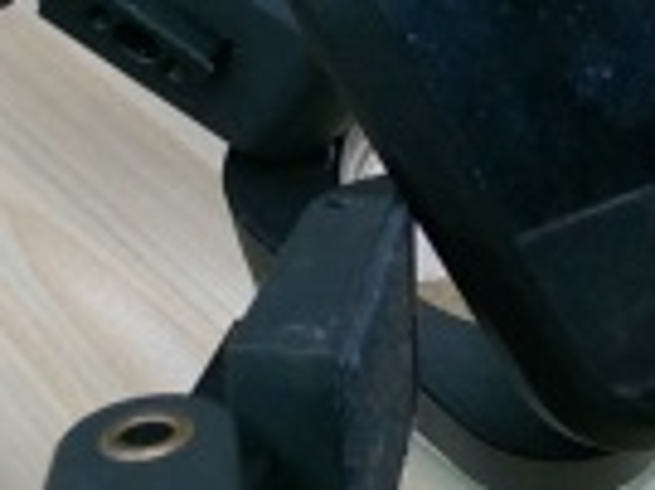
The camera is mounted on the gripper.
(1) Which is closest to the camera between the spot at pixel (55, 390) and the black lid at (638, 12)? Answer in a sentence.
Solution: When the spot at pixel (55, 390) and the black lid at (638, 12) are compared by distance to the camera, the closer is the black lid at (638, 12).
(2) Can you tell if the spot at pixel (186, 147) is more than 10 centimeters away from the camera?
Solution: Yes.
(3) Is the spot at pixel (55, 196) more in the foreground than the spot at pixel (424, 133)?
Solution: No.
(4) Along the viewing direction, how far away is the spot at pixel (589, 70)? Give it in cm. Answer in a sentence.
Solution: Relative to the camera, the spot at pixel (589, 70) sits at a depth of 11.4 centimeters.
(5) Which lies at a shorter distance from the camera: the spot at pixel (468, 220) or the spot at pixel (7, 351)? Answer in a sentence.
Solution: Measured from the camera, the closer of the spot at pixel (468, 220) and the spot at pixel (7, 351) is the spot at pixel (468, 220).
